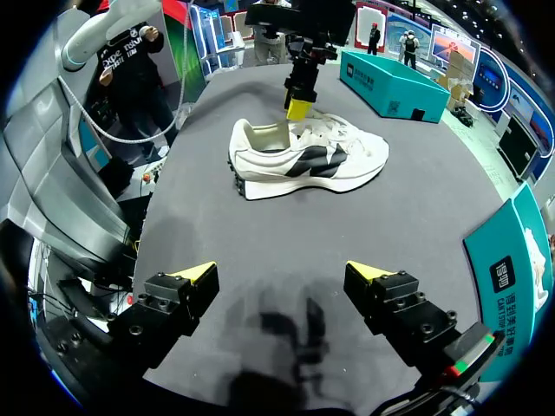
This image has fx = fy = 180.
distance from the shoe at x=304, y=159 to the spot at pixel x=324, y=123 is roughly 7 centimetres
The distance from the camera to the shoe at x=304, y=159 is 25 centimetres.
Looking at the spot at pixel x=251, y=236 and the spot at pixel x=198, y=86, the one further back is the spot at pixel x=198, y=86.
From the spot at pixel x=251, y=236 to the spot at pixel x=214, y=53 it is 503 centimetres.
